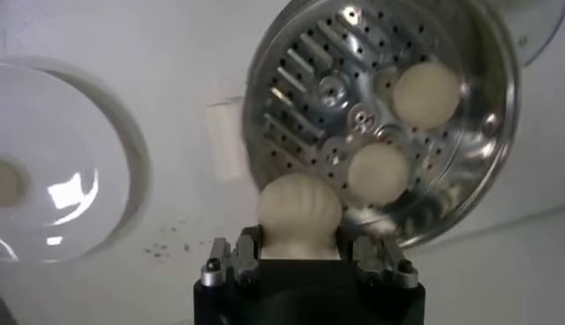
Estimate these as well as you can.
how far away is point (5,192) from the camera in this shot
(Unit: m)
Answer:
Roughly 0.473 meters
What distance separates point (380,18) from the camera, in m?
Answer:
Roughly 0.340 meters
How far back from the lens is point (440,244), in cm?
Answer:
Roughly 59.1 centimeters
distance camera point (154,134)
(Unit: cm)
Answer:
Roughly 48.0 centimeters
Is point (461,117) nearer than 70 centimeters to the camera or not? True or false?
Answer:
True
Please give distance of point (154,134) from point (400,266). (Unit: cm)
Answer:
Roughly 44.1 centimeters
